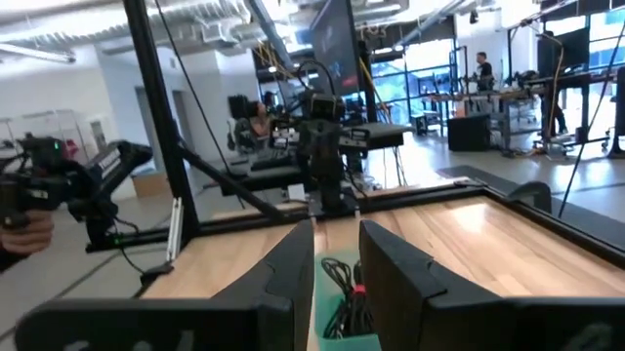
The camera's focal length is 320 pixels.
Is the point at (x=581, y=17) in excess of 2 m from the lens? Return a boolean.
True
Is the point at (x=548, y=58) in excess of 1.6 m from the lens? Return a boolean.
True
Is the point at (x=467, y=190) in excess of 0.3 m from the lens? Return a boolean.
True
Is the point at (x=348, y=214) in excess of 1 m from the lens? Return a boolean.
False
Is the point at (x=55, y=95) in excess of 8.4 m from the lens? Return a boolean.
False
